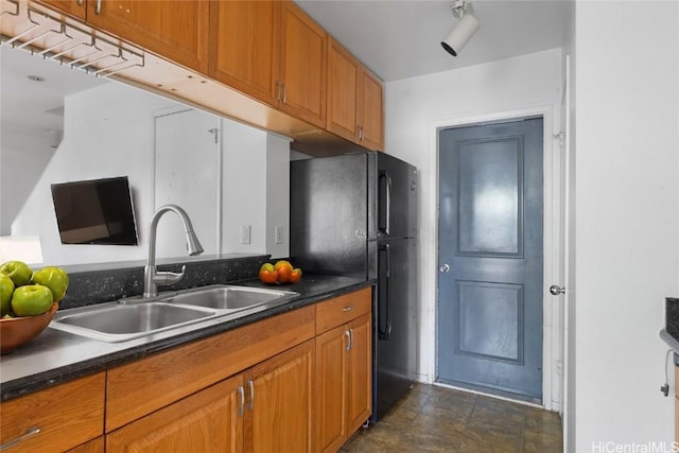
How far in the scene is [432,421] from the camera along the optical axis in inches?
89.7

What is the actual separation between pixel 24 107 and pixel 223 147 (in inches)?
74.8

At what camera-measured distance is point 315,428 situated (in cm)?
163

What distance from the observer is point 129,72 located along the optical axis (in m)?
1.43

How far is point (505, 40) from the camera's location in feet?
7.90

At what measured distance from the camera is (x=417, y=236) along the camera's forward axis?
2.91m

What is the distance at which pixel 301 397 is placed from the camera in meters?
1.54

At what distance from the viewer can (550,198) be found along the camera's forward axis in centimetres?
250

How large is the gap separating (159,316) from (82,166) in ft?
6.66

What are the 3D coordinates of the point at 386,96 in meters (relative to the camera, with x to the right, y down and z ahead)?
(0.40, -1.12, 3.11)

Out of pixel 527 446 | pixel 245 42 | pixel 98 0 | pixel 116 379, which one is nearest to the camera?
pixel 116 379

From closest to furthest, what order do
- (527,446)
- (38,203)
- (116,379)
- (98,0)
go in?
(116,379), (98,0), (527,446), (38,203)

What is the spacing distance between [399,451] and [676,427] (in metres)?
1.25

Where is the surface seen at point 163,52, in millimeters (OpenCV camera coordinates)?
(-630, -624, 1303)

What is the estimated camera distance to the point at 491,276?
8.88ft

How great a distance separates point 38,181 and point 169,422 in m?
3.06

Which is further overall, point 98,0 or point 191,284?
point 191,284

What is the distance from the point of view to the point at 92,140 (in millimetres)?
2783

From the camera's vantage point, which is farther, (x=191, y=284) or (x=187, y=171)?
(x=187, y=171)

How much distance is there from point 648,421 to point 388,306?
1.36 metres

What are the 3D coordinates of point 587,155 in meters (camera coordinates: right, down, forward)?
(0.90, -0.26, 1.31)

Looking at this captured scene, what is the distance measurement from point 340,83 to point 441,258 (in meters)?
1.53

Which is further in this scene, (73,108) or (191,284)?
(73,108)
